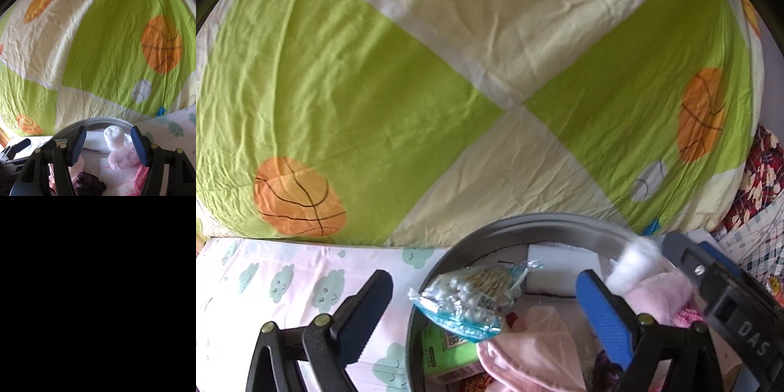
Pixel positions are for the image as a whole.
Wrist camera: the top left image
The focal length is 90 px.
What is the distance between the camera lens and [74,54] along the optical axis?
192 millimetres

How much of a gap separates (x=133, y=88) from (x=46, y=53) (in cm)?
24.4

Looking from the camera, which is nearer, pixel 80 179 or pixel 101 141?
pixel 80 179

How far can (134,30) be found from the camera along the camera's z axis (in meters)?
0.17

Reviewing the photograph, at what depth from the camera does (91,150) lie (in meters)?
0.21

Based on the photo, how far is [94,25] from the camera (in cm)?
16.0

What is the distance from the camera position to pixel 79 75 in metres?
0.23

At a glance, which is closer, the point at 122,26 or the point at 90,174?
the point at 90,174

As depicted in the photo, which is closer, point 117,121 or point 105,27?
point 105,27

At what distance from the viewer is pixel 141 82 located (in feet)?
0.72

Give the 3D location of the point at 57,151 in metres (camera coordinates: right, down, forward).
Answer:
(-0.037, 0.046, 0.066)

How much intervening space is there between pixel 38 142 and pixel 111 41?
480 mm

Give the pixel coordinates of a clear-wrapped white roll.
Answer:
[113, 134]

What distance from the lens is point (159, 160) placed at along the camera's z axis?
0.05m

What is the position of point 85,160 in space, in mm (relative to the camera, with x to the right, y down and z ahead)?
(-35, 153, 192)

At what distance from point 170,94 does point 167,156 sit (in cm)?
23.9

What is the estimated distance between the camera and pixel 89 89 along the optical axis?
251mm

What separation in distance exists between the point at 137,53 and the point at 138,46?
19 millimetres
